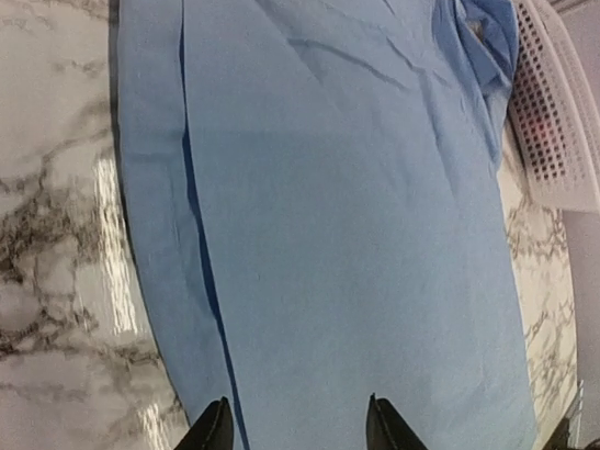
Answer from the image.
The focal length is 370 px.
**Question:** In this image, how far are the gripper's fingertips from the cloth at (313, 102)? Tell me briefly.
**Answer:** Approximately 0.196 m.

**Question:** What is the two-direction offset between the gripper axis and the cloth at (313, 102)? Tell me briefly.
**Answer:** Shift 0.009 m to the right and 0.063 m up.

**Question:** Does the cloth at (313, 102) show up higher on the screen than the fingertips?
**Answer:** Yes.

